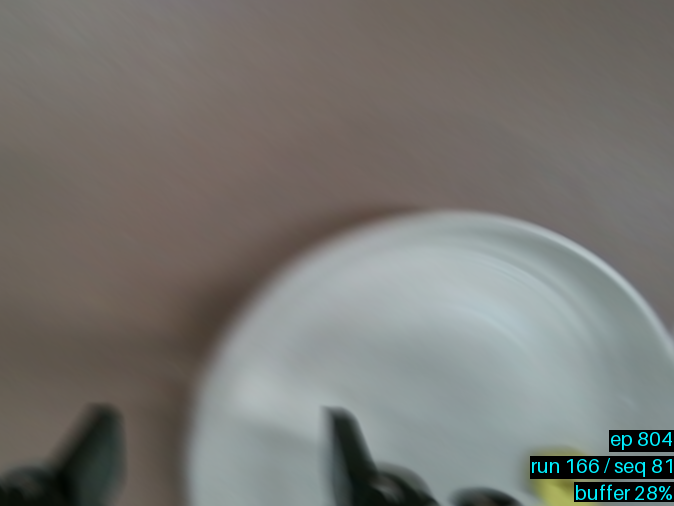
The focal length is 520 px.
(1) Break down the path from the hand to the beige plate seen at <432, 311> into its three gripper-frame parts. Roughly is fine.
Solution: 8 cm right, 3 cm up, 5 cm forward
